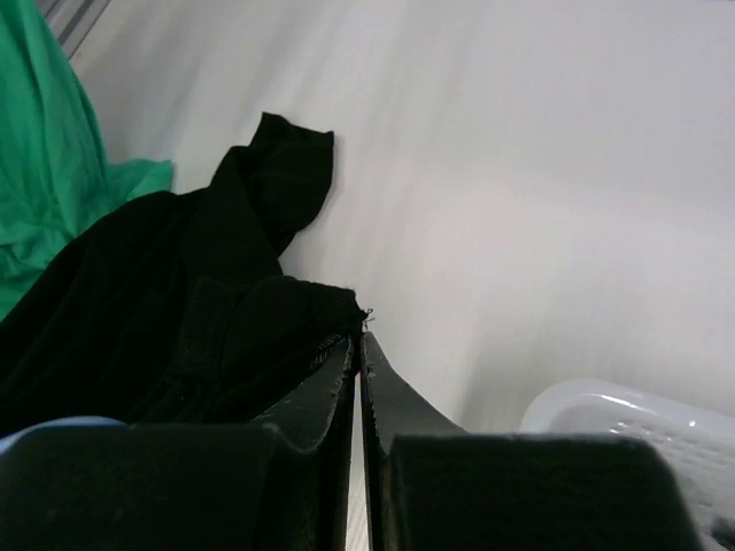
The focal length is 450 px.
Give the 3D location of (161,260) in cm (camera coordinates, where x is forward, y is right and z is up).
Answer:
(37.8, -17.4, 1.6)

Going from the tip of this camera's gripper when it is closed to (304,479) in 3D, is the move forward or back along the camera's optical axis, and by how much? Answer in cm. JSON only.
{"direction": "back", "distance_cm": 10.3}

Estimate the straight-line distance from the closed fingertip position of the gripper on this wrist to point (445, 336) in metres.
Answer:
0.232

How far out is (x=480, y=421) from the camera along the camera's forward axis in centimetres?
34.1

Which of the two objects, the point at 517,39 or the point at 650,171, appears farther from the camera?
the point at 517,39

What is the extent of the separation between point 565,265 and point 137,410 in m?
0.366

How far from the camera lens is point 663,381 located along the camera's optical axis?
12.98 inches

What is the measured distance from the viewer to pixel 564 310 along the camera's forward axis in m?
0.361

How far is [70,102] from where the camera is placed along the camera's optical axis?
1.271ft

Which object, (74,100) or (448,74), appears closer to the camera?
(74,100)

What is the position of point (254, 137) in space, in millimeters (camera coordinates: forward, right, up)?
(444, -112, 141)

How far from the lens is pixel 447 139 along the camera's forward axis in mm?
442

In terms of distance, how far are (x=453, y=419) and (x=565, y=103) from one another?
319mm

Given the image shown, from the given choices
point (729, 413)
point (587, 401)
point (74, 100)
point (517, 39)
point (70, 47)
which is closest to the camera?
point (587, 401)

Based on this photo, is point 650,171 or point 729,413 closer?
point 729,413

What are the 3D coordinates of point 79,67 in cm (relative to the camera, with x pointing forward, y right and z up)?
(58.0, -37.5, 27.7)

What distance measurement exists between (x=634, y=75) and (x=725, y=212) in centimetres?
16.1

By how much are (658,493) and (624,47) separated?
1.767 feet

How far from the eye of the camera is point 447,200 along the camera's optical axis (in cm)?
41.7

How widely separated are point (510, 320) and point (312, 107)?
12.08 inches

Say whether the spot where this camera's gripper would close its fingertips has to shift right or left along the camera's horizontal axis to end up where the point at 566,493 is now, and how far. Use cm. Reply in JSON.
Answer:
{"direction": "right", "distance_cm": 1.7}

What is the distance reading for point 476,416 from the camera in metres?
0.343

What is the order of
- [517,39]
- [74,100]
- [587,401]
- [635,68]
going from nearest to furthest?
[587,401] < [74,100] < [635,68] < [517,39]

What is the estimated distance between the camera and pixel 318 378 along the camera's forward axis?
0.104 metres

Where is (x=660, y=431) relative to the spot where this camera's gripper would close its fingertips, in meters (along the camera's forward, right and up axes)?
(0.084, 0.157, -0.059)

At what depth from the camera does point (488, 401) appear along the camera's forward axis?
34.5cm

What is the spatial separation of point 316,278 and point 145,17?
469 millimetres
